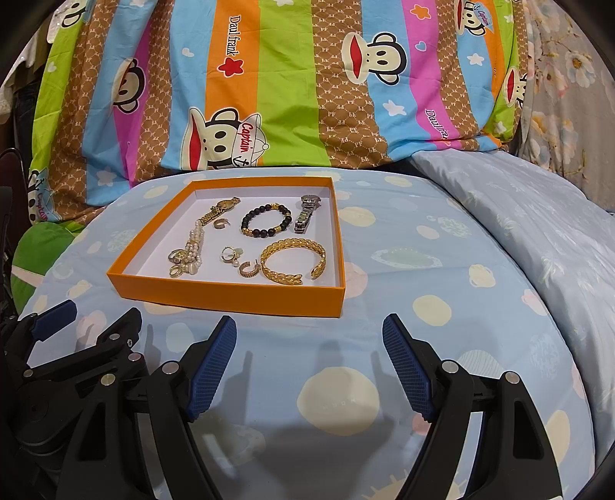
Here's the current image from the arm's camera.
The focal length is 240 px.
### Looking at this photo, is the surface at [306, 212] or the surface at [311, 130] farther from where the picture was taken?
the surface at [311, 130]

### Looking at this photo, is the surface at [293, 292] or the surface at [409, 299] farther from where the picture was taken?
the surface at [409, 299]

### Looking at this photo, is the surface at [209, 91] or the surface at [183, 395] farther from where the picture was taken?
the surface at [209, 91]

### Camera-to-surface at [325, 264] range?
21.2 centimetres

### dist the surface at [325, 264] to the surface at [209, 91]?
53.2 centimetres

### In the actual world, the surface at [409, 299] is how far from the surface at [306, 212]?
15.4 centimetres

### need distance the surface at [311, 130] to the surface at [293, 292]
47.9 centimetres

